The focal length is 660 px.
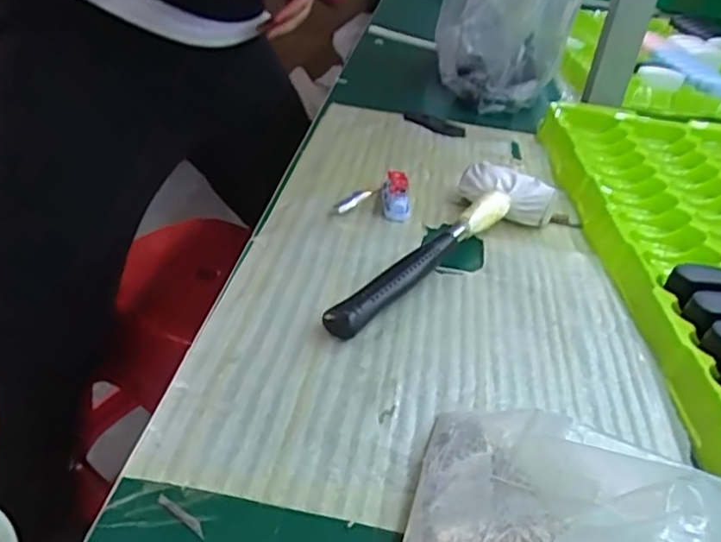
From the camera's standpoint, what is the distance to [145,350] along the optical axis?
2.697ft

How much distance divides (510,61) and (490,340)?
17.43 inches

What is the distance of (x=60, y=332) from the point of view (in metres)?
0.858

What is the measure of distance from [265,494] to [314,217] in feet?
0.858

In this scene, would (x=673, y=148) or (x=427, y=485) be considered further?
(x=673, y=148)

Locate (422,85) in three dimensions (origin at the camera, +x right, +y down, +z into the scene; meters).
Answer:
(0.083, -0.249, 0.890)

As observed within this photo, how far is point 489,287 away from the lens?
1.493 feet

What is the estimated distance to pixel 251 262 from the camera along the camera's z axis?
449 mm

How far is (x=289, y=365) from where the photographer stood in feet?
1.209

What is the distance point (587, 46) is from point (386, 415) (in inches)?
35.86

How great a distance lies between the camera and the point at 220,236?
3.172 feet

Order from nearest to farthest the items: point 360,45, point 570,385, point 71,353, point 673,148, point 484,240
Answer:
point 570,385 < point 484,240 < point 673,148 < point 71,353 < point 360,45

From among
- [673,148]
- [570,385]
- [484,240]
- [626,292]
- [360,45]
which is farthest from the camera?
[360,45]

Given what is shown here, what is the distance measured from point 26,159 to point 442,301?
58.0 cm

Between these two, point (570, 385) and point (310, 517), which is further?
point (570, 385)

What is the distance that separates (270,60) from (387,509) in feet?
2.568

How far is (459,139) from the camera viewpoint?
0.687m

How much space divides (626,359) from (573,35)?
827mm

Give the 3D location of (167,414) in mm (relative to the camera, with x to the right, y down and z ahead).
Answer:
(-97, 72, 330)

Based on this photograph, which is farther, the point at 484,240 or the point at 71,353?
the point at 71,353

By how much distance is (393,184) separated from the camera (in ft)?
1.765

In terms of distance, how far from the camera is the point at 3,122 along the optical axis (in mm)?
758

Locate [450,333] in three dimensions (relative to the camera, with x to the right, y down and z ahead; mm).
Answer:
(56, 39, 408)
